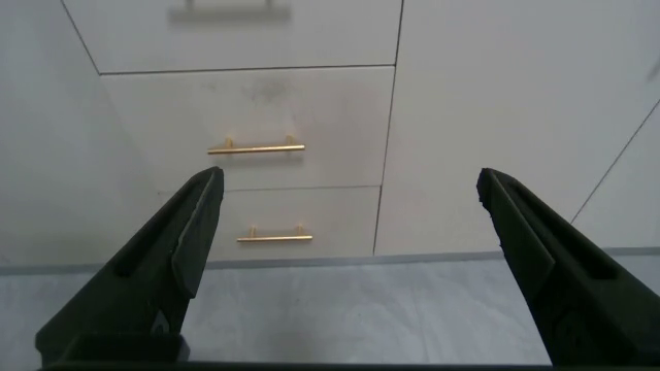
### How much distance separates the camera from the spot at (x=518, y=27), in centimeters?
42.6 cm

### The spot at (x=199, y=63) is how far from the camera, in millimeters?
447 mm

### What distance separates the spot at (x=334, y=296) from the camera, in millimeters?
730 mm

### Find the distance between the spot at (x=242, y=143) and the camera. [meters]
0.546 m

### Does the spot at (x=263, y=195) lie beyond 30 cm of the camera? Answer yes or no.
Yes

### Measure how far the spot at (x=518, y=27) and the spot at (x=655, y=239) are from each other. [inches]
28.1 in

